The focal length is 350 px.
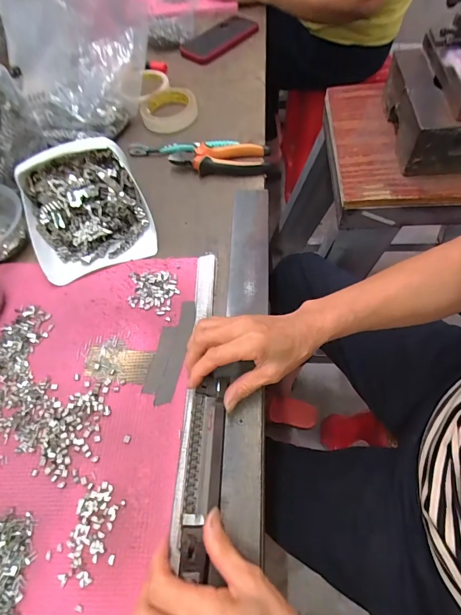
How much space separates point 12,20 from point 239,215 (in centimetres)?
45.7

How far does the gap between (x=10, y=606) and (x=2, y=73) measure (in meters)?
0.573

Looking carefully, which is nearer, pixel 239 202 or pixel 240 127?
pixel 239 202

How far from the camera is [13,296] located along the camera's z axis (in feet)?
1.486

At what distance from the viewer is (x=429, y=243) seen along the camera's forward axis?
3.589 ft

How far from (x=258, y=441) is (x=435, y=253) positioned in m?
0.278

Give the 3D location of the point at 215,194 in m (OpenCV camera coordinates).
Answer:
(-0.022, -0.170, 0.528)

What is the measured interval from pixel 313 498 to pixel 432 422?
20.7cm

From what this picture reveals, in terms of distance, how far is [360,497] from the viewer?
485 millimetres

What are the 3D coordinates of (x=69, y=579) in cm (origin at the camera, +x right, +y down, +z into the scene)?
(-13.7, 23.1, 29.9)

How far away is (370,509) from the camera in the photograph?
0.471 m

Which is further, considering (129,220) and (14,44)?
(14,44)

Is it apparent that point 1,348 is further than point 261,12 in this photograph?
No

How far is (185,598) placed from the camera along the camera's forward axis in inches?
9.39

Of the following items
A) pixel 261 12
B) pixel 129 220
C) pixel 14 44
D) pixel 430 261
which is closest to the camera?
pixel 430 261

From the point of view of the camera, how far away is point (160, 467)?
13.27 inches

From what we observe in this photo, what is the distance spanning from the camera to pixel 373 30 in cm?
92.9

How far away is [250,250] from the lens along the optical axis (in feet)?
1.505

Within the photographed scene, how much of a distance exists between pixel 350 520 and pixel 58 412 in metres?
0.407

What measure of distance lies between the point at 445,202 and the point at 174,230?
1.334ft

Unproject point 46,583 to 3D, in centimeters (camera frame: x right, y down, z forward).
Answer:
(-15.6, 23.5, 29.9)

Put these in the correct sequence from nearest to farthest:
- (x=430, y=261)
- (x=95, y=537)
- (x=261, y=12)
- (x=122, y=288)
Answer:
1. (x=95, y=537)
2. (x=430, y=261)
3. (x=122, y=288)
4. (x=261, y=12)

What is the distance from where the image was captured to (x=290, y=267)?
2.109ft
